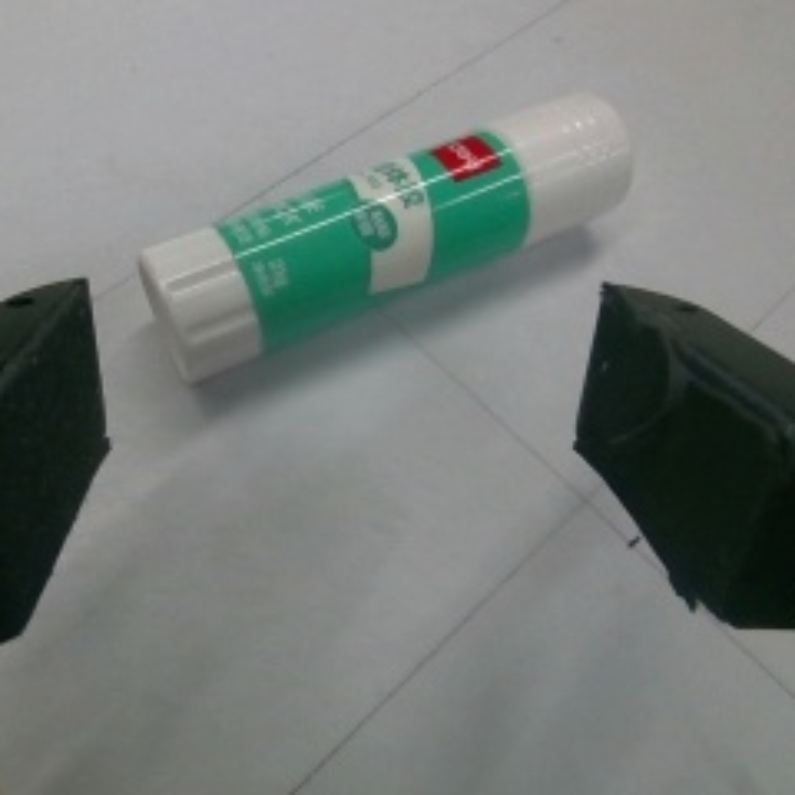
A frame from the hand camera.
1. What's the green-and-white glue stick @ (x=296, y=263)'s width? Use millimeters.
Approx. 22 mm
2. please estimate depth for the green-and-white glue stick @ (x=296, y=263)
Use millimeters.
Approx. 125 mm
